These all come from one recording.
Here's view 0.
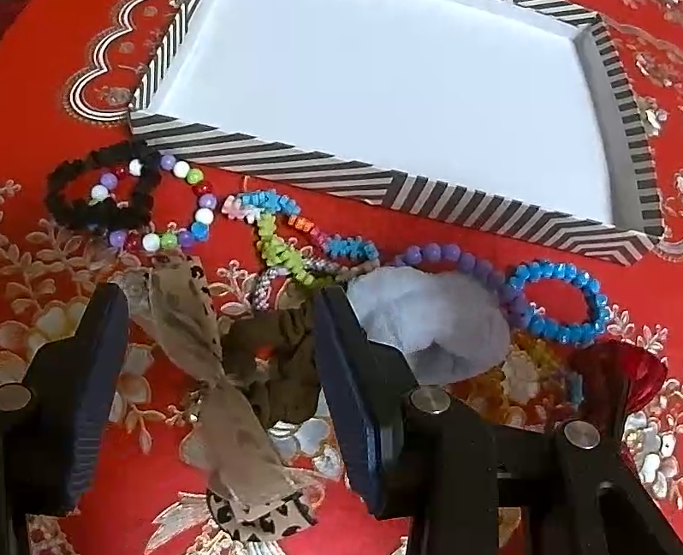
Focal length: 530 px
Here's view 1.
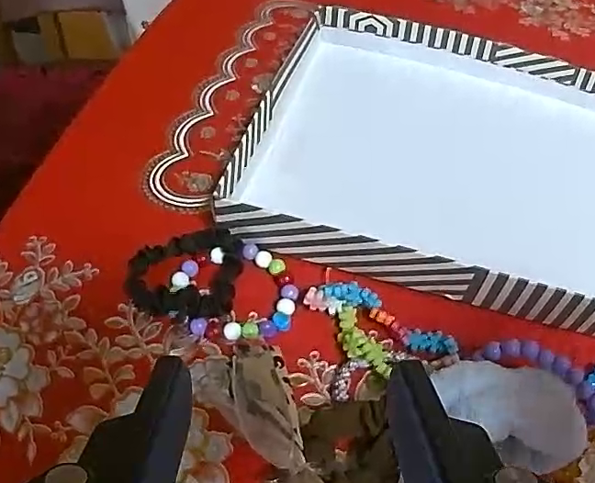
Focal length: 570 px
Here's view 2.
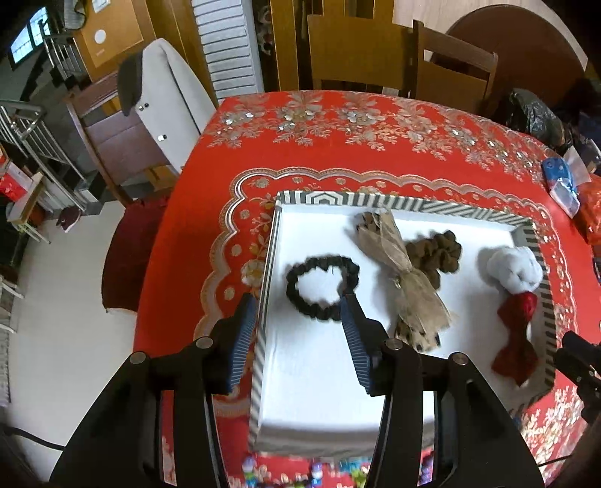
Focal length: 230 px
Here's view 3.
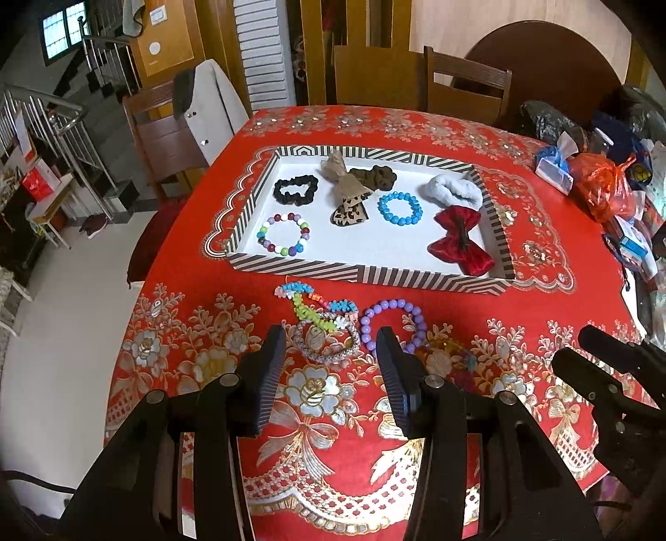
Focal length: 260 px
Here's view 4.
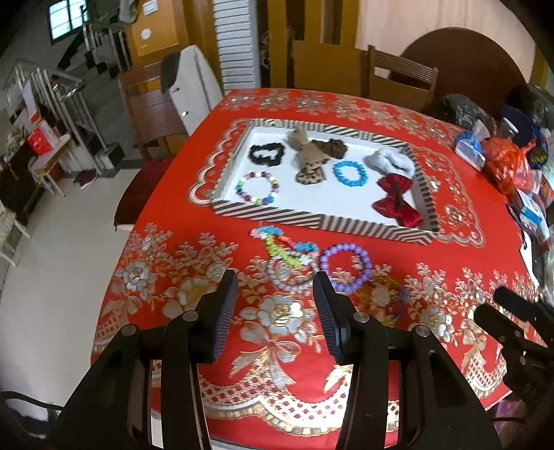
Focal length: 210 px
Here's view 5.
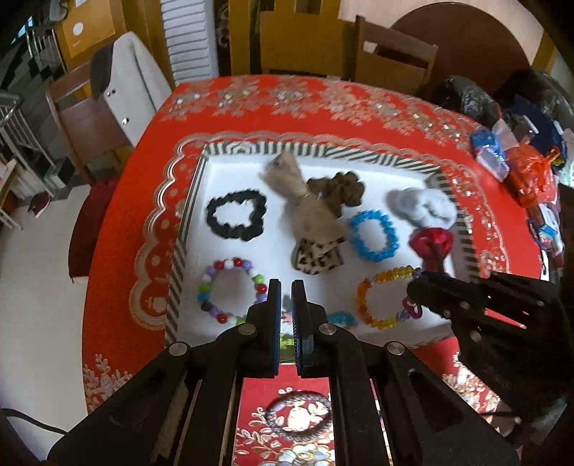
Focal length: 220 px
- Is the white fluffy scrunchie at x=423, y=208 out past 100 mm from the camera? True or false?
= true
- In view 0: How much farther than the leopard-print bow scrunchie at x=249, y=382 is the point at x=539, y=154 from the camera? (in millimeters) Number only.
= 114
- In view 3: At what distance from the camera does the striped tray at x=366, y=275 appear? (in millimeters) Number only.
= 261
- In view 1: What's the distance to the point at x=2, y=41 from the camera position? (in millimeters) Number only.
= 944
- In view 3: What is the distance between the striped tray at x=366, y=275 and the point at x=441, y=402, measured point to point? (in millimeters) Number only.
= 198
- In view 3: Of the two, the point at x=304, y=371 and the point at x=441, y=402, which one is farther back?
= point at x=304, y=371
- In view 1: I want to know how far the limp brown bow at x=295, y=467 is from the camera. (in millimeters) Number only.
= 229
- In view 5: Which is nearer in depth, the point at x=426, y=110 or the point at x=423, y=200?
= point at x=423, y=200
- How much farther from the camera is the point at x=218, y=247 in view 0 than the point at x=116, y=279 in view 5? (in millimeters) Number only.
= 76
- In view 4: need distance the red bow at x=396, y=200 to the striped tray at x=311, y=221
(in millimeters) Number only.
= 150
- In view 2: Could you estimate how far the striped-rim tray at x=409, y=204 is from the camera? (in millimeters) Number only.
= 212
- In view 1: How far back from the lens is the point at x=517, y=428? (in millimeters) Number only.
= 214
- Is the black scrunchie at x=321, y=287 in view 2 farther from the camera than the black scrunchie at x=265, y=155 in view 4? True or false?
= false
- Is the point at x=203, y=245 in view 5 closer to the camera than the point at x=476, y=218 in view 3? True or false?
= true
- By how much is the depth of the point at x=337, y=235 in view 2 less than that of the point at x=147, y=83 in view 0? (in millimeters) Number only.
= 38
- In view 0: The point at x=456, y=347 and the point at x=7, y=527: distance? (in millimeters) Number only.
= 195
